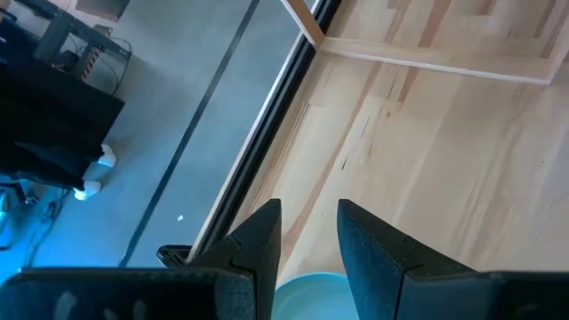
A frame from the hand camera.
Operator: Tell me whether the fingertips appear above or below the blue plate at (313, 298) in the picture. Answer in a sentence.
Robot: The fingertips appear above the blue plate at (313, 298) in the picture.
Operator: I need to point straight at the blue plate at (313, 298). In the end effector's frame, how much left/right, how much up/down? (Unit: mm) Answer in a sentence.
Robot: Aligning the claw with the blue plate at (313, 298) in the gripper's own frame takes 17 mm right and 178 mm down.
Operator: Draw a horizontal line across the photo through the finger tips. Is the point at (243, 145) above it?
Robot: Yes.
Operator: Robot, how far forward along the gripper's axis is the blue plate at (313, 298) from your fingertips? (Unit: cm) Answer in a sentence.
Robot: The approach depth from the fingertips to the blue plate at (313, 298) is about 13.4 cm.
